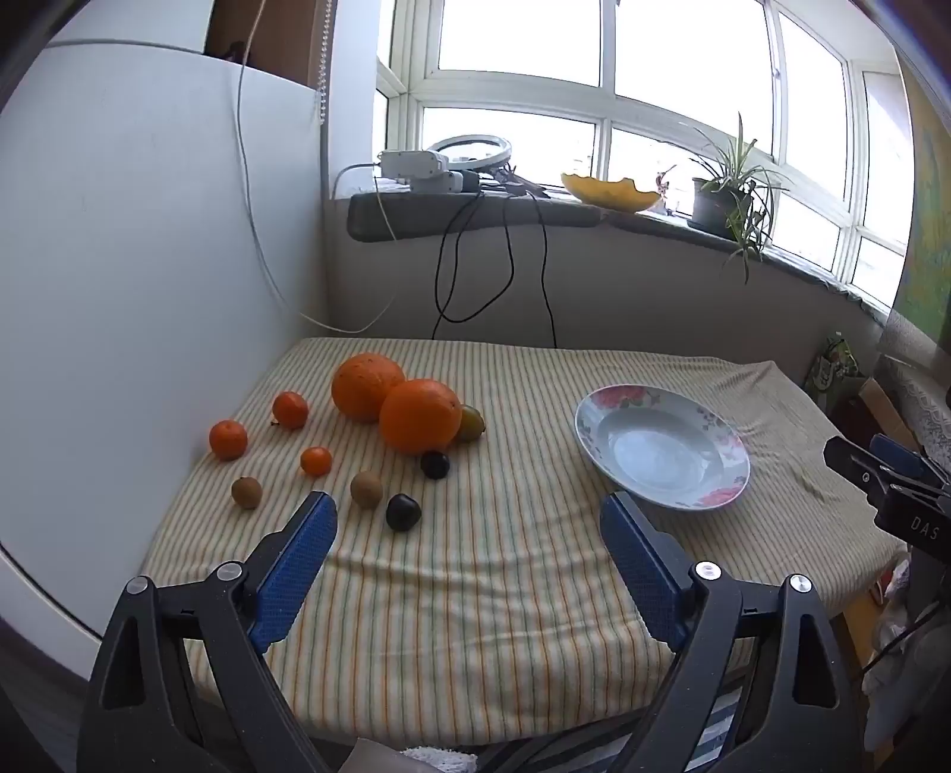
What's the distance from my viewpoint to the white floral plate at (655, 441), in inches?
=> 12.9 inches
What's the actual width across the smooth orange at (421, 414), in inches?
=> 2.7 inches
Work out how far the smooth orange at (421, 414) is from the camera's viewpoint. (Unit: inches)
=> 11.2 inches
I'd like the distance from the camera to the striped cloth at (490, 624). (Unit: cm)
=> 18.7 centimeters
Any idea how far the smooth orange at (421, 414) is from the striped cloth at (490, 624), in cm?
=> 16.4 centimeters
